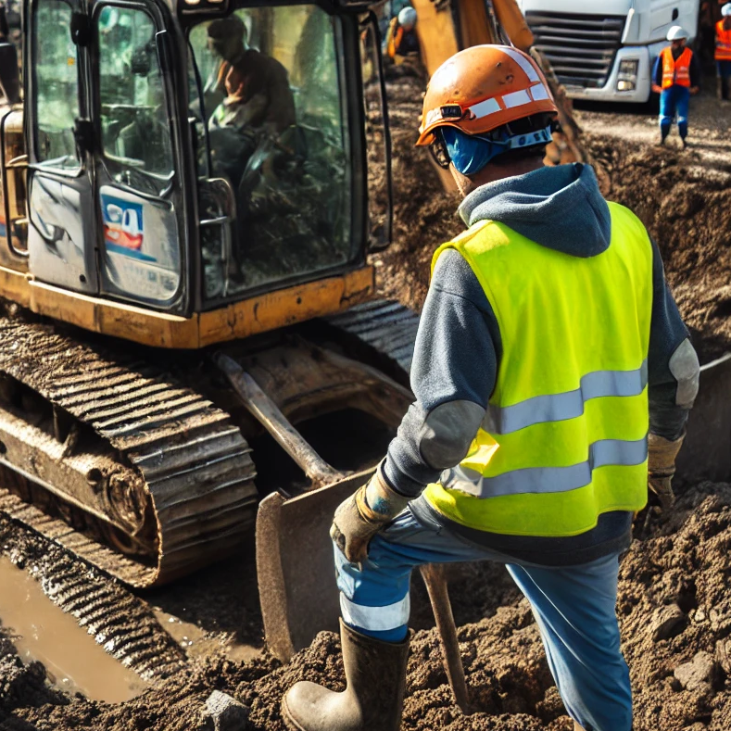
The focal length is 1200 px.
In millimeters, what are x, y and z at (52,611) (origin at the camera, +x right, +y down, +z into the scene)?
(-1568, 1229, 6030)

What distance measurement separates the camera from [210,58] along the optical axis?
18.7 feet

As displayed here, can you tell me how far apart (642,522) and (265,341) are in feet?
7.34

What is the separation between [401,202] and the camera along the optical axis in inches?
432

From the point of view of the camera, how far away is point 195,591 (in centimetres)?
603

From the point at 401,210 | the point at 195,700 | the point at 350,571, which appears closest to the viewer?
the point at 350,571

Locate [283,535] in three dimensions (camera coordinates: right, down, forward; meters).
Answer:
(-0.34, 0.70, 5.00)

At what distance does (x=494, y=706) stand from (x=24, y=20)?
160 inches

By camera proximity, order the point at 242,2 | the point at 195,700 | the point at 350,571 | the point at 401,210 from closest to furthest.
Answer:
1. the point at 350,571
2. the point at 195,700
3. the point at 242,2
4. the point at 401,210

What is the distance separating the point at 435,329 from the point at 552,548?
2.32ft

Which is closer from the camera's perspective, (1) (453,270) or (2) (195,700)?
(1) (453,270)

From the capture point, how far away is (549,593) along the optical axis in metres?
3.40

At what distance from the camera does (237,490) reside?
5.81 m

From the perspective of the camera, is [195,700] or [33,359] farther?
[33,359]

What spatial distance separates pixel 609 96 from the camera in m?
14.7

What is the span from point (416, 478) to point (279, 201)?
3.21 metres

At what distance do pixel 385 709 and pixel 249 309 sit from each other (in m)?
2.74

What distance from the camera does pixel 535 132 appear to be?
10.7 feet

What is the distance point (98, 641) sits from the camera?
18.8 feet

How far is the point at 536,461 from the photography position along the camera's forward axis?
3.19 metres

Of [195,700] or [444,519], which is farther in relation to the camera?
[195,700]

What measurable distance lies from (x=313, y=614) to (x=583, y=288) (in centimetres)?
248

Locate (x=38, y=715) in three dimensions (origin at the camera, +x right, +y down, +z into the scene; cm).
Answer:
(-126, 135, 466)
